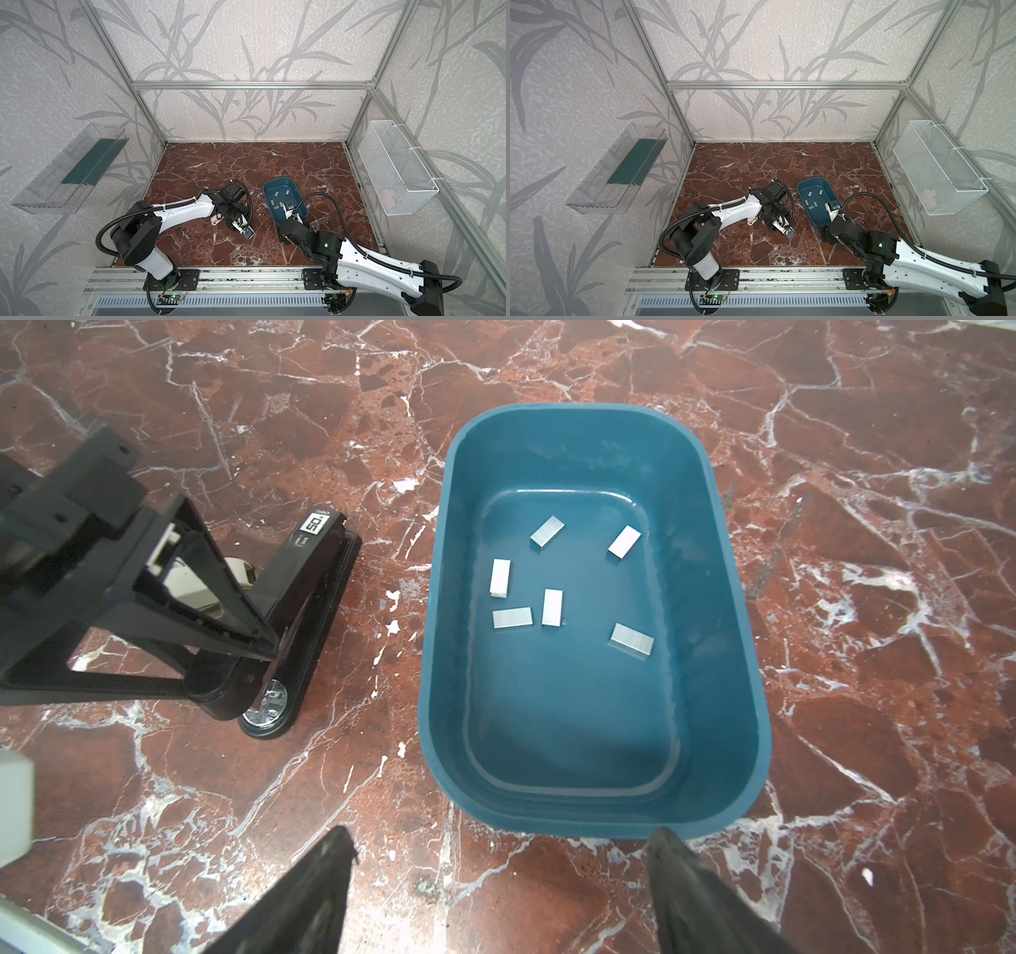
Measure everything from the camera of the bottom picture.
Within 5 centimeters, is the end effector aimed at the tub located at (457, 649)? Yes.
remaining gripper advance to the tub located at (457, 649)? 13.9 centimeters.
